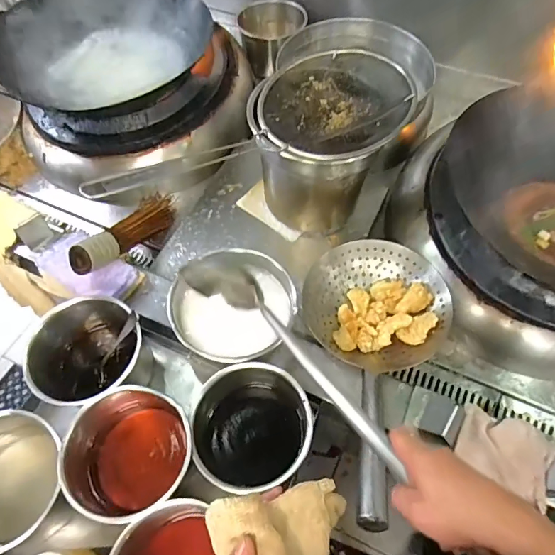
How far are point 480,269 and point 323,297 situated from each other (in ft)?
0.826

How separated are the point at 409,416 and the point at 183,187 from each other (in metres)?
0.695

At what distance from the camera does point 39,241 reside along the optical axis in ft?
2.492

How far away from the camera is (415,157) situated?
835mm

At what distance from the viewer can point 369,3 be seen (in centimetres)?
110.1

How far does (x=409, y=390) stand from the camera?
0.627 metres

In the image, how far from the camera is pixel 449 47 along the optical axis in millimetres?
1088

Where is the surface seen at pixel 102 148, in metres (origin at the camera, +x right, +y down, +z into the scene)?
(-0.352, -0.259, 0.851)

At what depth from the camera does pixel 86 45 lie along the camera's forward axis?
3.032ft

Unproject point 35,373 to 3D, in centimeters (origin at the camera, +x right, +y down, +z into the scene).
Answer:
(-32.9, 13.1, 57.4)

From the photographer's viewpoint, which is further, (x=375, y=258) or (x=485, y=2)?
(x=485, y=2)

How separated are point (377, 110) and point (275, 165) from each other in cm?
18.7

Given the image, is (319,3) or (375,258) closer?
(375,258)

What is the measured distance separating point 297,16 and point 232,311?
0.790m

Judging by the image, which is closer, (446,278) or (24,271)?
(446,278)

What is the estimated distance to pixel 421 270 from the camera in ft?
2.335

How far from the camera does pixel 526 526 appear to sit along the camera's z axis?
328 mm

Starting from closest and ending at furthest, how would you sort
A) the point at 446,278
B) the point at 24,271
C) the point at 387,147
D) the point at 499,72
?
the point at 446,278 → the point at 24,271 → the point at 387,147 → the point at 499,72

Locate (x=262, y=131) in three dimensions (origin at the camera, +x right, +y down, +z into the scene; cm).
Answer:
(-2.2, -22.1, 64.1)

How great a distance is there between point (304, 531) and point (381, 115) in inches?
22.63

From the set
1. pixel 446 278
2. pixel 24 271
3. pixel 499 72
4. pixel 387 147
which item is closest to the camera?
pixel 446 278

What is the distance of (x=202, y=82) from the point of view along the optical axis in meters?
0.866

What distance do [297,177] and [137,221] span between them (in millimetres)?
313
